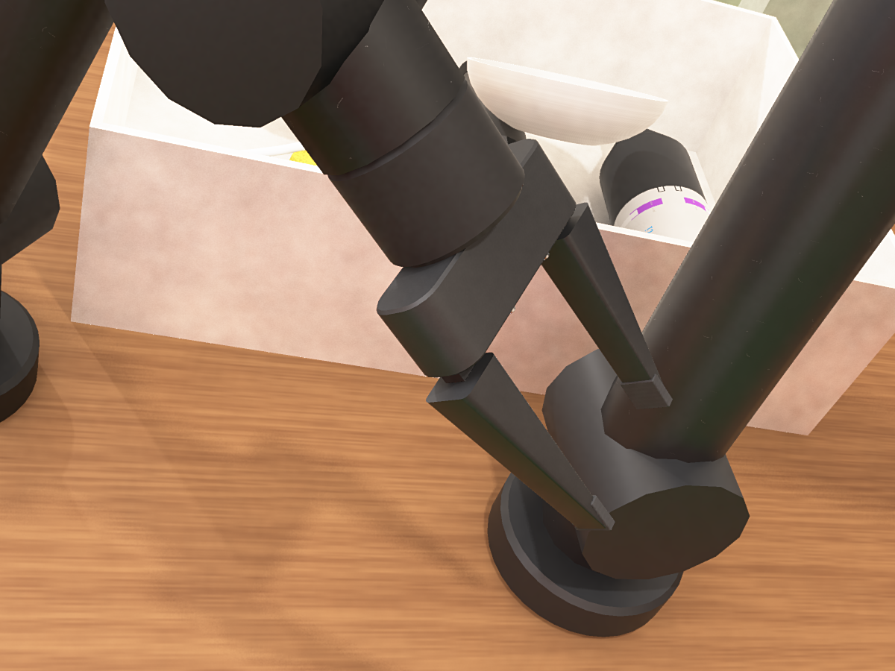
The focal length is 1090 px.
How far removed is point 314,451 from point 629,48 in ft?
1.877

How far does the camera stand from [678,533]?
654 millimetres

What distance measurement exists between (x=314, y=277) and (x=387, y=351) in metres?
0.092

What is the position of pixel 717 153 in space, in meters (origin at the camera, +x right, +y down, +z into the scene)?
(0.284, -0.192, 1.146)

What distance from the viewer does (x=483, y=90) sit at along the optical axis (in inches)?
34.53

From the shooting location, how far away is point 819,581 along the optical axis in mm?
813

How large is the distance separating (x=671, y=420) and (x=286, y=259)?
28.6cm

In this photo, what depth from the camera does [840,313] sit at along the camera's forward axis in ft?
2.684

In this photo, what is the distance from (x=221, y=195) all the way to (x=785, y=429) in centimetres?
51.1

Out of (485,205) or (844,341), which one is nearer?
(485,205)

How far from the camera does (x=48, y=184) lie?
62.4 cm

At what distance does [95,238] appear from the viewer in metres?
0.714

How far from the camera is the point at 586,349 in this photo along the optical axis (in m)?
0.826

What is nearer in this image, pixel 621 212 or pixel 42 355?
pixel 42 355

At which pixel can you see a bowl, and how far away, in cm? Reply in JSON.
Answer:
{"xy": [561, 104], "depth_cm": 83.7}

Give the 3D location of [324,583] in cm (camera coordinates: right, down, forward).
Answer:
(-7.7, 15.5, 68.3)

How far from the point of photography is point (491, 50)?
1083 mm

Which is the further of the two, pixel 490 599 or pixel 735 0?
pixel 735 0
